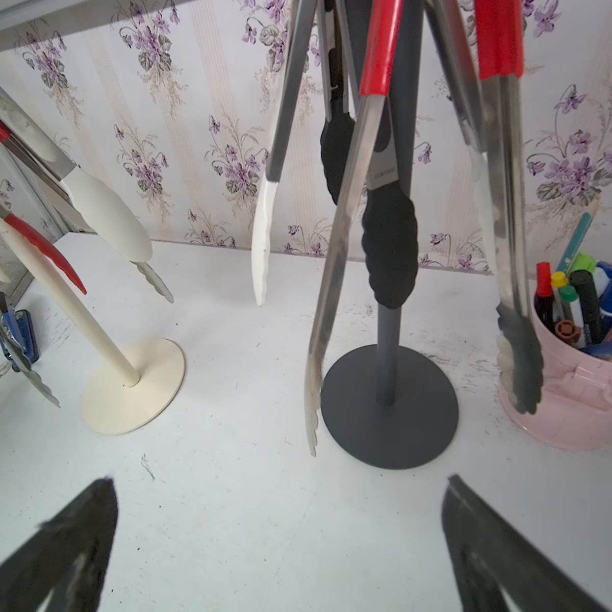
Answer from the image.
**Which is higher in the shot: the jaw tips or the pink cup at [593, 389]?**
The pink cup at [593, 389]

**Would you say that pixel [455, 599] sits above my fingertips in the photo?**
No

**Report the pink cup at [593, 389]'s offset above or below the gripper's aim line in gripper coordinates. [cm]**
7.7 centimeters down

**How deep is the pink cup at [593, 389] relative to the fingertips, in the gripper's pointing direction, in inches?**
Approx. 5.4 inches

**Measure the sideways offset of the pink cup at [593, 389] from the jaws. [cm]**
23.3 centimeters to the right

